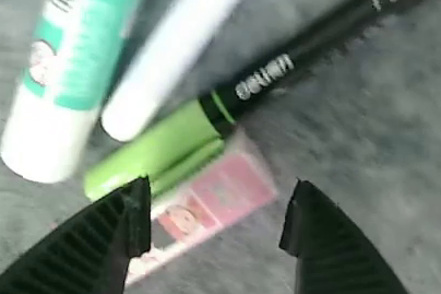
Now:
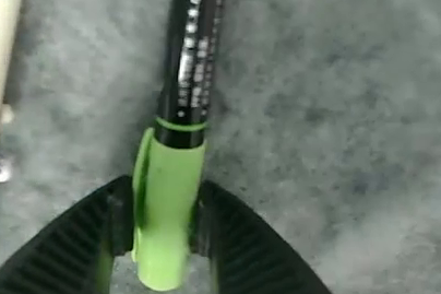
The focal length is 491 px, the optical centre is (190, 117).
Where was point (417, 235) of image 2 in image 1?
out of view
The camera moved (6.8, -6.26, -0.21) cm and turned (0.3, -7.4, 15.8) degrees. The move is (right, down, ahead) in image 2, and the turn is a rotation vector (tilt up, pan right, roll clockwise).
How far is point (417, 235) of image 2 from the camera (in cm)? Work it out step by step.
In image 1: out of view, so can't triangulate
Depth by eye ≈ 12.5 cm
